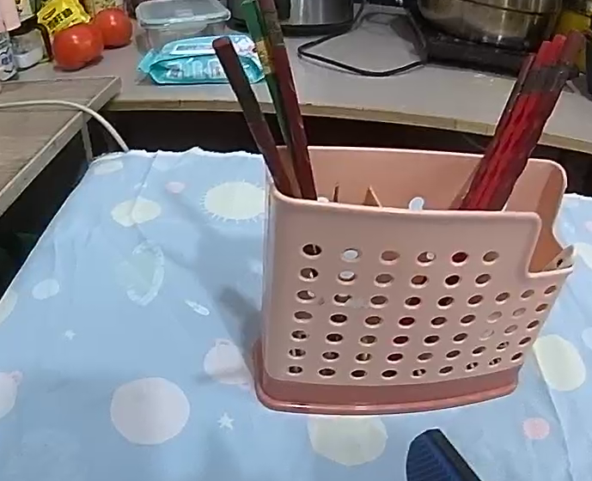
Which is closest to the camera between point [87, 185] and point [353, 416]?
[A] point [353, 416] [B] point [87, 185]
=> A
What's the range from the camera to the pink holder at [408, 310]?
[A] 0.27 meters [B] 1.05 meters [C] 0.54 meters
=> A
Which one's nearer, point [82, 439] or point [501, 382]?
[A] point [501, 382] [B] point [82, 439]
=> B
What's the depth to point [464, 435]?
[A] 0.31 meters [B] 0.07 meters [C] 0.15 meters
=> A
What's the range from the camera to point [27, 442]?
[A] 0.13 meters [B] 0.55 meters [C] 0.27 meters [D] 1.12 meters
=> C
